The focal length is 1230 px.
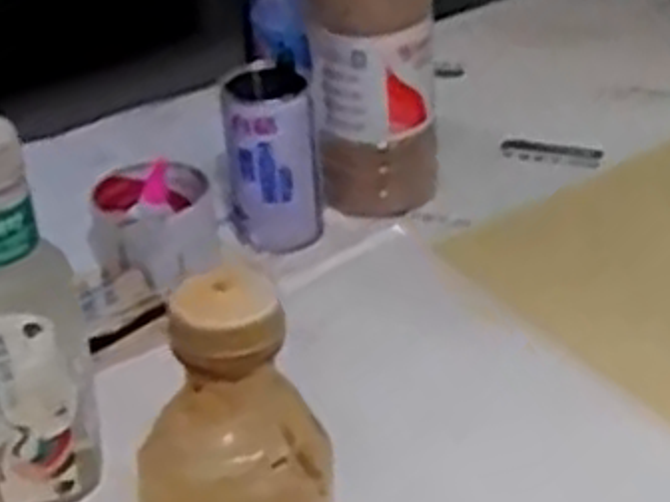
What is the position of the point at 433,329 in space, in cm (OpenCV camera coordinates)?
(6.2, 4.9, 77.1)

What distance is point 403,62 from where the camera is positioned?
2.744 feet

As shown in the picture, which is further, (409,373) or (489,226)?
(489,226)

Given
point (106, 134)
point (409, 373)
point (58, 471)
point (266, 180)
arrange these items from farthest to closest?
1. point (106, 134)
2. point (266, 180)
3. point (409, 373)
4. point (58, 471)

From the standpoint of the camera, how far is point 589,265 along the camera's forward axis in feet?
3.009

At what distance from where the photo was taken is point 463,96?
110.8 cm

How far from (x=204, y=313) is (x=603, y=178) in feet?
1.829

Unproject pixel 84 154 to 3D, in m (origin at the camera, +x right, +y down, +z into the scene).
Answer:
(-0.229, -0.089, 1.152)

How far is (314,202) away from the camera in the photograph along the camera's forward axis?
2.872ft

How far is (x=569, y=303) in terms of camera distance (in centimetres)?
90.6

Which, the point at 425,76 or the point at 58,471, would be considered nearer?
the point at 58,471

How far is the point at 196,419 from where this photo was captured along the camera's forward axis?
442 mm

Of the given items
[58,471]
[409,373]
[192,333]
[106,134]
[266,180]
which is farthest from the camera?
[106,134]

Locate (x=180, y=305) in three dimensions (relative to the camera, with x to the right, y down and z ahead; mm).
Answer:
(-54, 19, 439)

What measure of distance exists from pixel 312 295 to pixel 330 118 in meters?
0.131

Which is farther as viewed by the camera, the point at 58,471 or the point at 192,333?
the point at 58,471

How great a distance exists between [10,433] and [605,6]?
2.531 feet

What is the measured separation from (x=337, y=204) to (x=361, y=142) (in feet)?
0.188

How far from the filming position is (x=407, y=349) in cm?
76.8

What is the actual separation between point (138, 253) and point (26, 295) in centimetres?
25.5

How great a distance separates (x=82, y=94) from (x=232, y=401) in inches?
63.54

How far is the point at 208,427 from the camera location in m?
0.444

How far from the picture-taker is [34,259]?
0.594 m
